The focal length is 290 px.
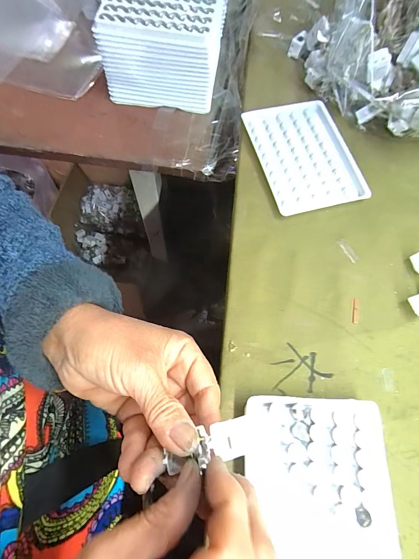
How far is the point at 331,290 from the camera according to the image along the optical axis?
0.256 m

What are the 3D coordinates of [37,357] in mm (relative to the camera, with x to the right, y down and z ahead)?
(-115, 52, 197)

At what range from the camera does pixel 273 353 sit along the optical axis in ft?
0.774

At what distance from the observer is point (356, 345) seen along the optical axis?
24.0cm

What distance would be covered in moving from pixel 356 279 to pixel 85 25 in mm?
486

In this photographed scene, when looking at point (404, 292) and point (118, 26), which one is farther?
point (118, 26)

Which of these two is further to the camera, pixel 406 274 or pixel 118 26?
pixel 118 26

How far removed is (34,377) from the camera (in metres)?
0.202

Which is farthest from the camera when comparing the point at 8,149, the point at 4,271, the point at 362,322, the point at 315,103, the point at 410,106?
the point at 8,149

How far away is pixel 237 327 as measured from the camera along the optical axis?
24.2cm

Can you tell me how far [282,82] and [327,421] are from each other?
0.377 metres

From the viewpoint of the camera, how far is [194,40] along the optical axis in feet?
0.997

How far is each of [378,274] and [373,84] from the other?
20.4cm

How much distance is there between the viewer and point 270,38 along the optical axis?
36.5cm

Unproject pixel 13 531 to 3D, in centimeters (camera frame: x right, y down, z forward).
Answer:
(-12.9, 16.5, 19.3)

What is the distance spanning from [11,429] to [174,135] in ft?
1.122

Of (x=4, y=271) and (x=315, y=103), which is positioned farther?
(x=315, y=103)

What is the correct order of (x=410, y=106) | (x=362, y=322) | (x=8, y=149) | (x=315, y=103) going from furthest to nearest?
(x=8, y=149) → (x=315, y=103) → (x=410, y=106) → (x=362, y=322)

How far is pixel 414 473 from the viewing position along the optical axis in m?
0.212

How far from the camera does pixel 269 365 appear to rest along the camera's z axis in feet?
0.763

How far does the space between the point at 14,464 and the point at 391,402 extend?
0.915 feet

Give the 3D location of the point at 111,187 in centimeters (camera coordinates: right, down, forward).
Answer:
(-29.5, -27.9, 89.0)

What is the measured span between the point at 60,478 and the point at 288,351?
215 millimetres
